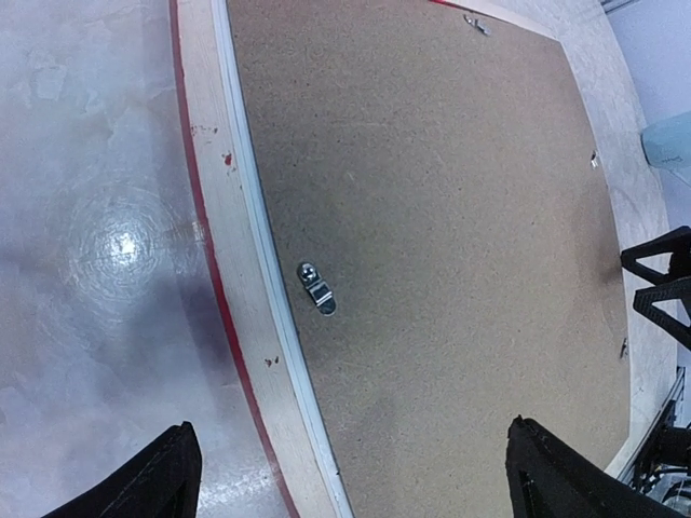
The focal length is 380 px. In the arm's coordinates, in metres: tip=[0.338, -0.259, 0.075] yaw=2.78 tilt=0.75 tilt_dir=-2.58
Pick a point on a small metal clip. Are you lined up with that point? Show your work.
Small metal clip: pixel (317, 288)
Spot straight below the gripper: (288, 408)
Error right in the image ~ 0.017 m
Error up in the image ~ 0.046 m
Image right, in the arm's axes = (cos(yaw), sin(yaw)) = (cos(2.78), sin(2.78)) = (-0.935, 0.354)
Image up, in the arm's axes = (-sin(yaw), cos(yaw)) = (-0.354, -0.935)
Move = error right * image right + error up * image up = 0.017 * (-0.935, 0.354) + 0.046 * (-0.354, -0.935) = (-0.032, -0.037) m
Target = tip + move = (0.338, -0.259) + (-0.032, -0.037) = (0.306, -0.296) m
Distance to move = sqrt((-0.032)**2 + (-0.037)**2) = 0.049 m
Lined up (within 0.02 m)? 0.049 >= 0.02, so no
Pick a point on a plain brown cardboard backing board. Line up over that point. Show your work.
Plain brown cardboard backing board: pixel (423, 145)
Spot straight below the gripper: (288, 408)
Error right in the image ~ 0.075 m
Error up in the image ~ 0.119 m
Image right, in the arm's axes = (cos(yaw), sin(yaw)) = (cos(2.78), sin(2.78)) = (-0.935, 0.354)
Image up, in the arm's axes = (-sin(yaw), cos(yaw)) = (-0.354, -0.935)
Move = error right * image right + error up * image up = 0.075 * (-0.935, 0.354) + 0.119 * (-0.354, -0.935) = (-0.112, -0.085) m
Target = tip + move = (0.338, -0.259) + (-0.112, -0.085) = (0.226, -0.344) m
Distance to move = sqrt((-0.112)**2 + (-0.085)**2) = 0.141 m
Lined up already (within 0.02 m)? 0.141 >= 0.02, so no
